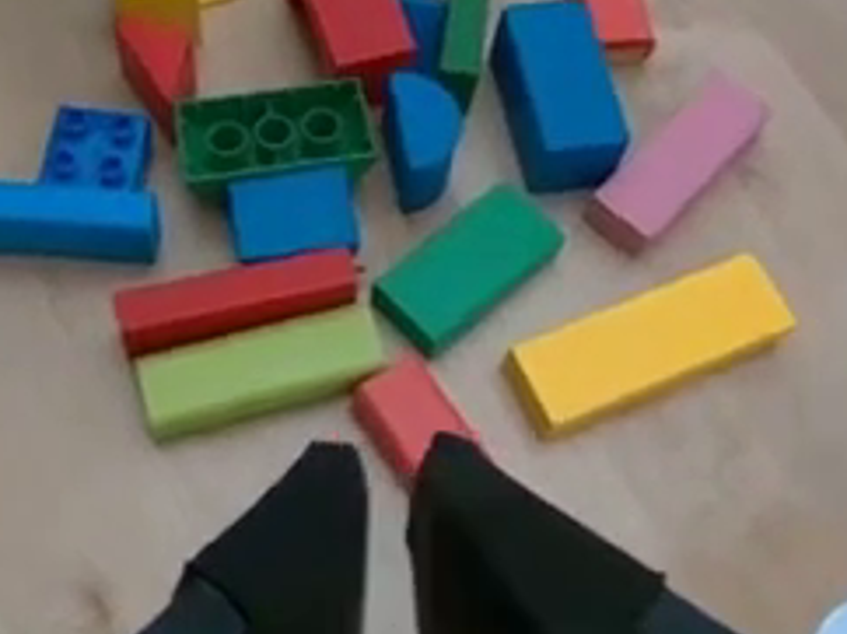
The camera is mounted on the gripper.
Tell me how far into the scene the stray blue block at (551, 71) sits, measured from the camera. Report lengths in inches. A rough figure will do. That's 15 in.
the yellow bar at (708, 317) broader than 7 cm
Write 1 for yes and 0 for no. 0
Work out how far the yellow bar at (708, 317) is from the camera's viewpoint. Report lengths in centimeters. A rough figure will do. Close to 36 cm.
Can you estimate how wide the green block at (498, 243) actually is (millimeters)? My estimate is 30 mm.
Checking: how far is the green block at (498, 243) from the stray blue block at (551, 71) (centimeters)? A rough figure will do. Looks like 6 cm.
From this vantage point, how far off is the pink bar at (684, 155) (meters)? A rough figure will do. Maybe 0.39 m.
